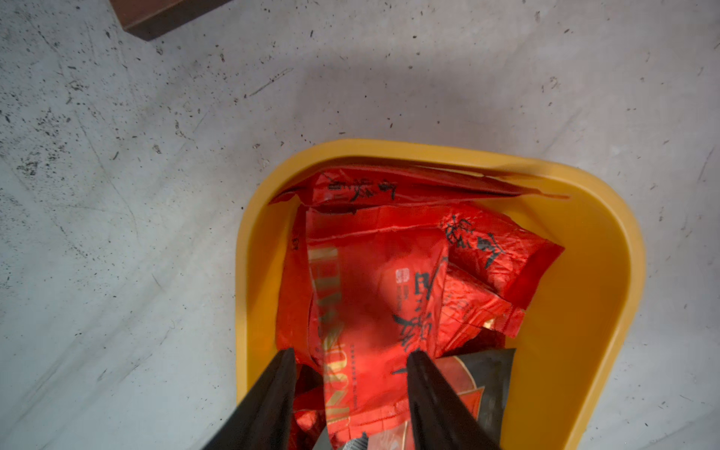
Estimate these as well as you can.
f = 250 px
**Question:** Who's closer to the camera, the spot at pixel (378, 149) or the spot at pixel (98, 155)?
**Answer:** spot at pixel (378, 149)

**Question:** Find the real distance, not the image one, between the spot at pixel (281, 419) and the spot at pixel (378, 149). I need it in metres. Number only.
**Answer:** 0.090

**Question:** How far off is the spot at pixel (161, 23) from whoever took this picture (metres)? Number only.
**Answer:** 0.135

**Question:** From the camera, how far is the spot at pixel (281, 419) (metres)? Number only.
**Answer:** 0.081

